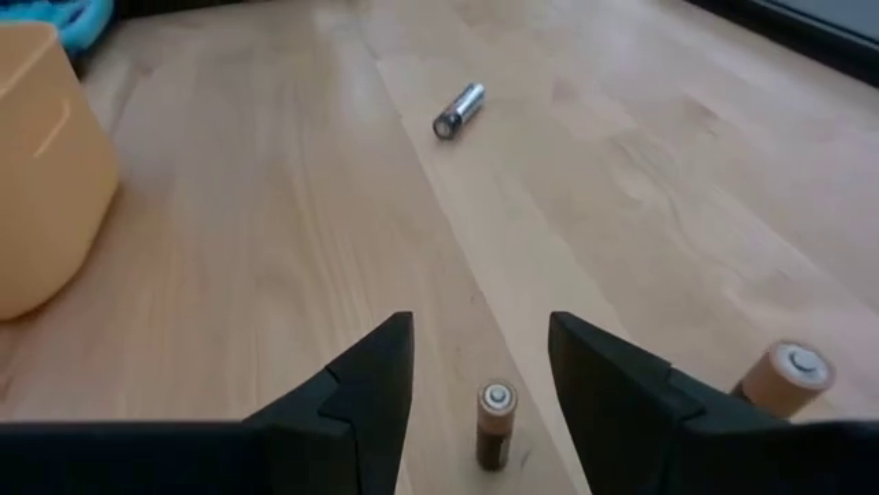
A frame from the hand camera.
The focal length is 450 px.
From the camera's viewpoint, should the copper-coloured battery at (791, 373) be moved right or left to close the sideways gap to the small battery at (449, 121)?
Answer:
Left
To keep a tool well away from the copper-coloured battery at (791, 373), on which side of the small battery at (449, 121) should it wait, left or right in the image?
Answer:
Left
